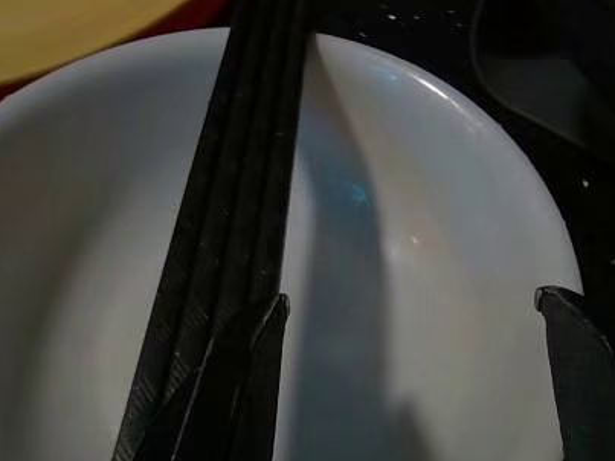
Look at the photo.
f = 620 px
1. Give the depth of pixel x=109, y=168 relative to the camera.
About 172 mm.
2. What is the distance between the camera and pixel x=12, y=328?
Around 152 mm.
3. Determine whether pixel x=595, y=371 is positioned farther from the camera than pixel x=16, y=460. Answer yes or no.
No.
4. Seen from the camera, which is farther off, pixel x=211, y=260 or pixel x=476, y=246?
Pixel x=476, y=246, by depth.
